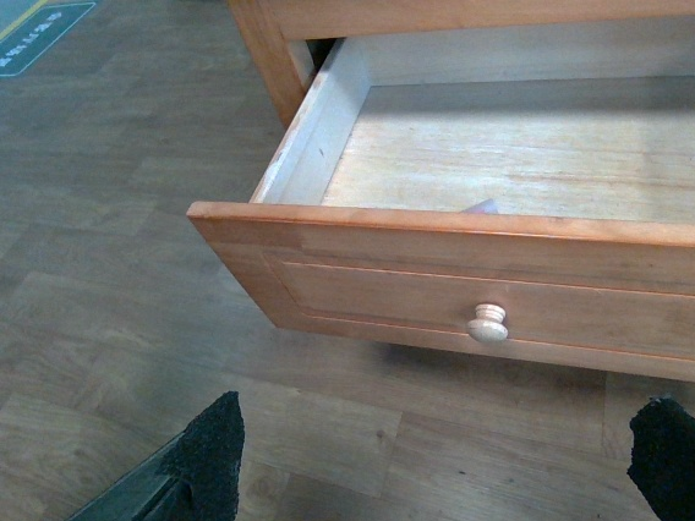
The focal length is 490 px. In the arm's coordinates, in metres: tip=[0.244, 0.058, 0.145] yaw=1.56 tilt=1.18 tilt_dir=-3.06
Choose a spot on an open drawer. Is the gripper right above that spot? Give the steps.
Open drawer: at (368, 295)
Spot straight below the gripper: below the image
Error right in the image ≈ -0.059 m
Error up in the image ≈ 0.152 m
Image right, in the arm's axes = (cos(yaw), sin(yaw)) = (cos(1.56), sin(1.56)) = (0.011, 1.000)
Image up, in the arm's axes = (-sin(yaw), cos(yaw)) = (-1.000, 0.011)
Move = error right * image right + error up * image up = -0.059 * (0.011, 1.000) + 0.152 * (-1.000, 0.011) = (-0.153, -0.057) m
New position = tip + move = (0.244, 0.058) + (-0.153, -0.057) = (0.091, 0.001) m
Distance to move = sqrt((-0.153)^2 + (-0.057)^2) = 0.163 m
Lined up (within 0.02 m)? 0.163 >= 0.02, so no
